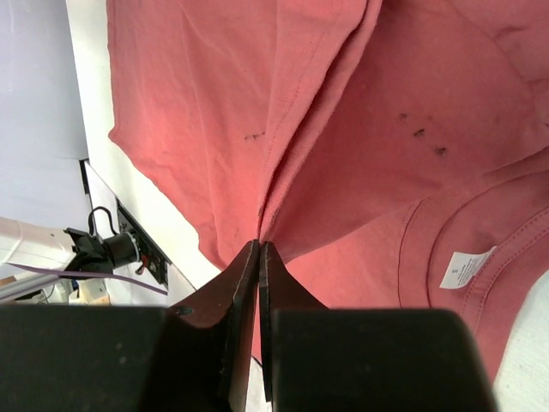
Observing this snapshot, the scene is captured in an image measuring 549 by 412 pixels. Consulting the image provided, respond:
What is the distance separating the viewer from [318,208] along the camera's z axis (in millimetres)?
181

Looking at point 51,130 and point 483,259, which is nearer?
point 483,259

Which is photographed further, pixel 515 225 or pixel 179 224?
pixel 179 224

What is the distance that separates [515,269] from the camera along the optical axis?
191 mm

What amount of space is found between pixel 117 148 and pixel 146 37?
0.262m

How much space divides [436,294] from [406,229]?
0.164 feet

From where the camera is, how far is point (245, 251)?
129mm

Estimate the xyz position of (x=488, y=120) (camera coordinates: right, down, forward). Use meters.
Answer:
(0.117, -0.049, 0.181)

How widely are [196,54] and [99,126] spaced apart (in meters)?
0.417

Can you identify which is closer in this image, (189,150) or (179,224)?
(189,150)

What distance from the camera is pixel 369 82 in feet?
0.654

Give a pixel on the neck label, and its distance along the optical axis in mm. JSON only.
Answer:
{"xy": [467, 269], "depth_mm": 195}

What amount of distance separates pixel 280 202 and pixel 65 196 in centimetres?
89.5

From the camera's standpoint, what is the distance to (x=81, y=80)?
690 millimetres

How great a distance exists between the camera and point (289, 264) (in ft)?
1.127

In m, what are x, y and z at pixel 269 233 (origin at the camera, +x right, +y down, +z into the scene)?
(-0.002, 0.010, 0.148)

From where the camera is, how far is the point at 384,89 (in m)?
0.200

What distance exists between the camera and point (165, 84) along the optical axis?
42.7 cm
